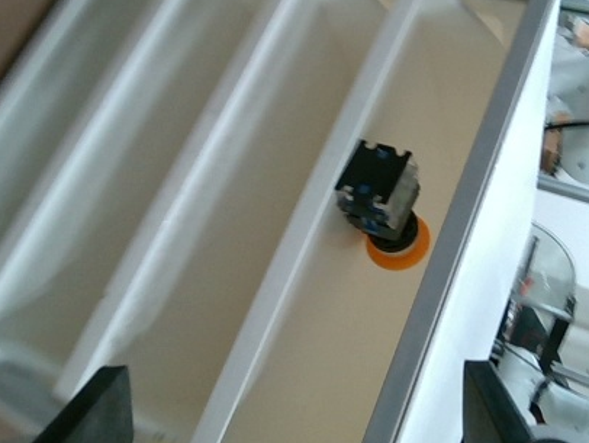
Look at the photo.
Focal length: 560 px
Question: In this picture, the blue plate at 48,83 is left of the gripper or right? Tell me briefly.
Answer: I can't answer that: there isn't a blue plate in the photo.

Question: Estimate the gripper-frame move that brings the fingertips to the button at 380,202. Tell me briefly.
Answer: Go 31 mm right, 35 mm up and 101 mm forward.

